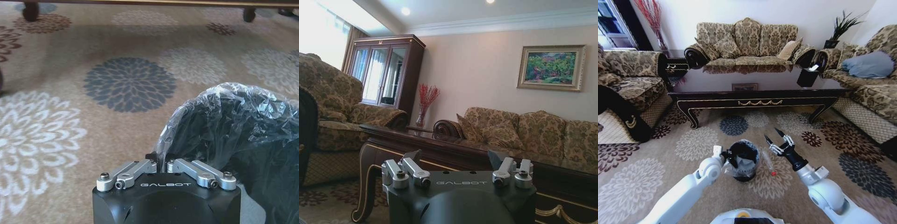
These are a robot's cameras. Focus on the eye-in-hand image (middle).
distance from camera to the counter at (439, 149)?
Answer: 78.9 cm
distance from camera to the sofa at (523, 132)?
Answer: 230.8 cm
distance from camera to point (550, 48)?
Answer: 260.3 cm
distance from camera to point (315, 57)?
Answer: 183.0 cm
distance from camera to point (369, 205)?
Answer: 96.0 cm
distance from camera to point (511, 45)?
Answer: 287.1 cm
